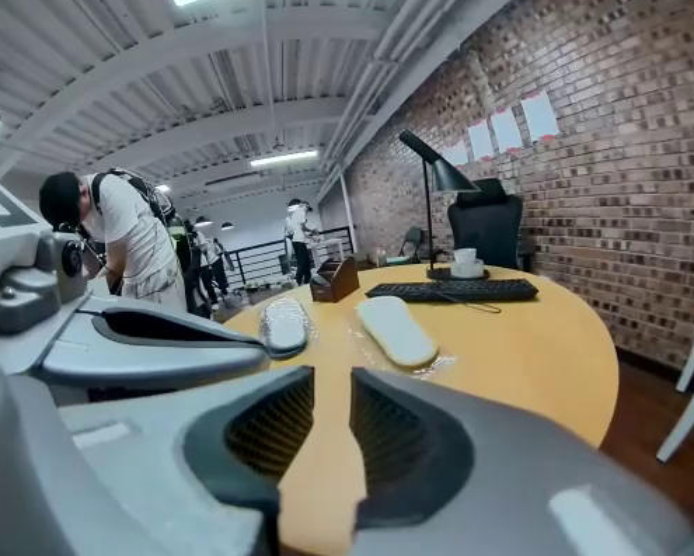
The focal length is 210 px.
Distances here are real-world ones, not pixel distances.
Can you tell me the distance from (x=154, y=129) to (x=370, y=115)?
10.915 ft

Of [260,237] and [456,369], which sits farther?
[260,237]

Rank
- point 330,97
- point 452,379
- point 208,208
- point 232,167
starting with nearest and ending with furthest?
point 452,379, point 330,97, point 232,167, point 208,208

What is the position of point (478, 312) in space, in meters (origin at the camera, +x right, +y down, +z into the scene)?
(0.294, 0.079, 0.434)

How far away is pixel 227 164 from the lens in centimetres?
405.3

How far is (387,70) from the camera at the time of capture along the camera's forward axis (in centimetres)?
170.0

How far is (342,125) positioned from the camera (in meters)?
2.903

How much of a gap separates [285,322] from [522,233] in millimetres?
1781

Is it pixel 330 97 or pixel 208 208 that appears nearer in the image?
pixel 330 97

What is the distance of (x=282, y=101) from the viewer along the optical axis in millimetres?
2446

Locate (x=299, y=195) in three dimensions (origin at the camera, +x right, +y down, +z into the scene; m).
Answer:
(-1.233, -2.138, 5.161)

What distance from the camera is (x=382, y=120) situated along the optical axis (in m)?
2.661

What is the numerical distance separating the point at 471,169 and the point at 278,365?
2115mm

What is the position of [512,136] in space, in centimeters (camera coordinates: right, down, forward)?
(124.2, -100.7, 114.8)

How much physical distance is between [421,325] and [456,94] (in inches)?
85.81

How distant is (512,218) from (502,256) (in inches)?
10.12

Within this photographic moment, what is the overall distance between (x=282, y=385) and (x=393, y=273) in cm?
85.8

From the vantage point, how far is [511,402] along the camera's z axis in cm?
20.4

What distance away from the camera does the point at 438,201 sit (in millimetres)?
2218

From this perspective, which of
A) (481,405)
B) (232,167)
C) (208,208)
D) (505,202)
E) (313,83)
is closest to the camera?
(481,405)

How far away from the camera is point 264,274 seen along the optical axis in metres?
4.909

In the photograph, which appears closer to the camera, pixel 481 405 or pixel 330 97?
pixel 481 405

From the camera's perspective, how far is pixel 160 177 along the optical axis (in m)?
3.438
